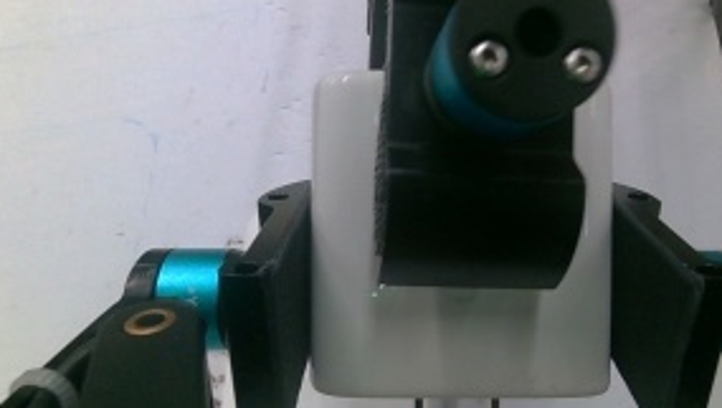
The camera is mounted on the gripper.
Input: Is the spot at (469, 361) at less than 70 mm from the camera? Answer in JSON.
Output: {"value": false}
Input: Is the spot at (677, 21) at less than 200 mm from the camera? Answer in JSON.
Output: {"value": false}
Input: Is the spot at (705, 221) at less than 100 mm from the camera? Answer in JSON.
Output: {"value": false}
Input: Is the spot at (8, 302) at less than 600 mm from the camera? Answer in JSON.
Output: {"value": true}
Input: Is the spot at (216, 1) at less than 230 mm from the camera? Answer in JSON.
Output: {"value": false}
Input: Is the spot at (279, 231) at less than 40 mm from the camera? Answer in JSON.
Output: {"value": false}
